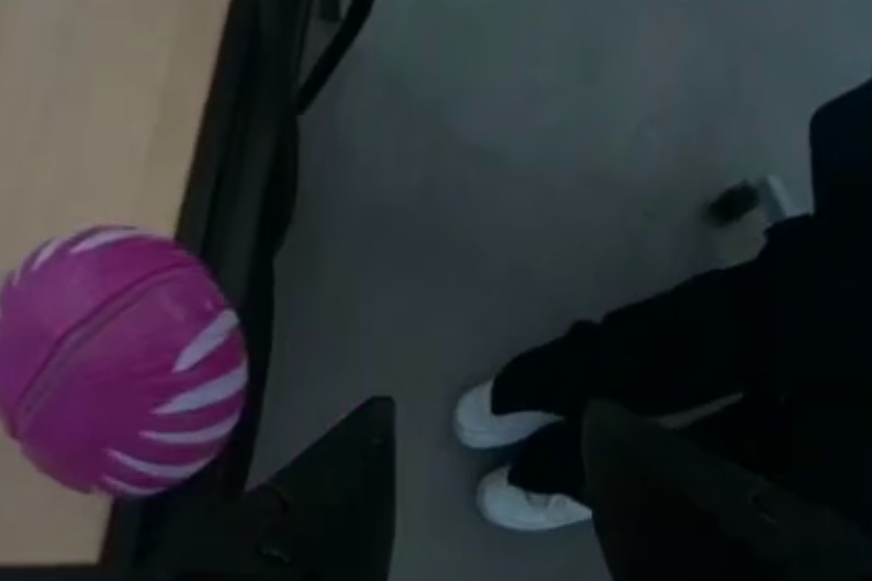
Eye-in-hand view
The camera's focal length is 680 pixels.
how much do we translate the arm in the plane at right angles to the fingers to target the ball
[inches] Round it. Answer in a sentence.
Translate 3 inches to the left and 0 inches up.
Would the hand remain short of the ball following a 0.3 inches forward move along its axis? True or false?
True
